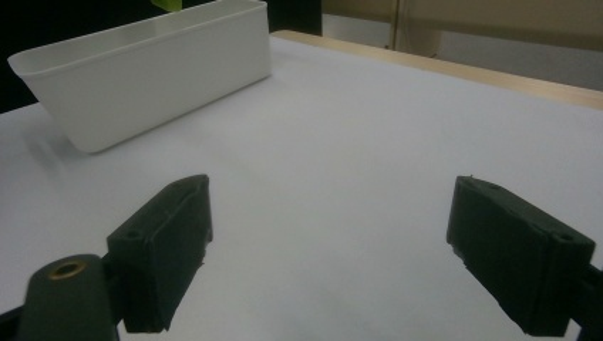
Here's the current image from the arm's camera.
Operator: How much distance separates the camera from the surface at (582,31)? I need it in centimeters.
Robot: 125.4 cm
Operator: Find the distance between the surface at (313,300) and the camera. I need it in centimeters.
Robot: 18.8 cm
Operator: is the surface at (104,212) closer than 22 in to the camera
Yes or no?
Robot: yes
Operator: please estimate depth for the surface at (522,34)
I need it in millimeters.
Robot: 1395 mm
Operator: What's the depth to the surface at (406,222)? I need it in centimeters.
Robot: 22.8 cm
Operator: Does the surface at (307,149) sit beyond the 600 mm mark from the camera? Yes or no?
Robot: no
